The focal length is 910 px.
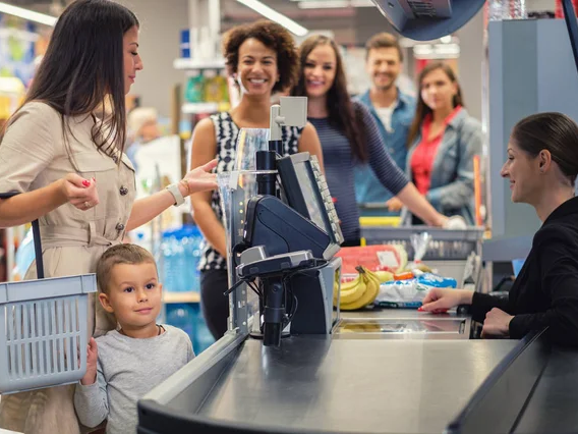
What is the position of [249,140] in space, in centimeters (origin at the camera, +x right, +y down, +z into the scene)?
(-12, -23, 272)

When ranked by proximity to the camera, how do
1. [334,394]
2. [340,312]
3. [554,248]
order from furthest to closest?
[340,312] > [554,248] > [334,394]

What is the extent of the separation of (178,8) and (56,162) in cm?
1539

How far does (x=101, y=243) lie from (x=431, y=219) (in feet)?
8.32

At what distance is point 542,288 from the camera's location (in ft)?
8.26

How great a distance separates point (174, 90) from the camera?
38.5 ft

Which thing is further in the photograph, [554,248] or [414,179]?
[414,179]

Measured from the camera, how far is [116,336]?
101 inches

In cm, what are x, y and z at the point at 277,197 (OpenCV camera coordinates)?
(-3, -6, 254)

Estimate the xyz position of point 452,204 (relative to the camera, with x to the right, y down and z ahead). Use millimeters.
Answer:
(1192, -93, 6656)

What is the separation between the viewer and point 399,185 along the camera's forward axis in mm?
4912

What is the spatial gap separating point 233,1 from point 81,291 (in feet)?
52.3

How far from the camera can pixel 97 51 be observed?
2.57 m

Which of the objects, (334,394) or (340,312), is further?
(340,312)

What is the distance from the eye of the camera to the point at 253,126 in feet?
12.7

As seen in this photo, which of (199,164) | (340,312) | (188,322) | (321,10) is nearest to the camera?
(340,312)

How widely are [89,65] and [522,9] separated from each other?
228 centimetres

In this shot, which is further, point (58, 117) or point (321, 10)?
point (321, 10)

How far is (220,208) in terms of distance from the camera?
3.83 m

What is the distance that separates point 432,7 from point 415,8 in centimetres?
5

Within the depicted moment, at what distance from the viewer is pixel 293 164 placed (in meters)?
2.50

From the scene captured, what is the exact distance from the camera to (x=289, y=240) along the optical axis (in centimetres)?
240

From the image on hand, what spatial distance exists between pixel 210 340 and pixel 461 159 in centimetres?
236
